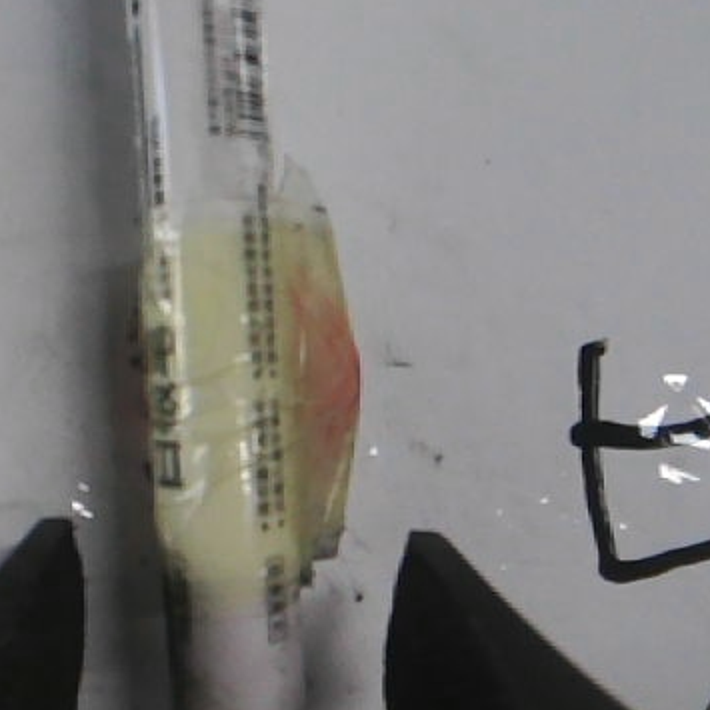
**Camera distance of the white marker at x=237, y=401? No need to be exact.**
4 in.

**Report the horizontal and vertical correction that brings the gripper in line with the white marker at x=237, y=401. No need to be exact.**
Right by 0 in, up by 1 in.

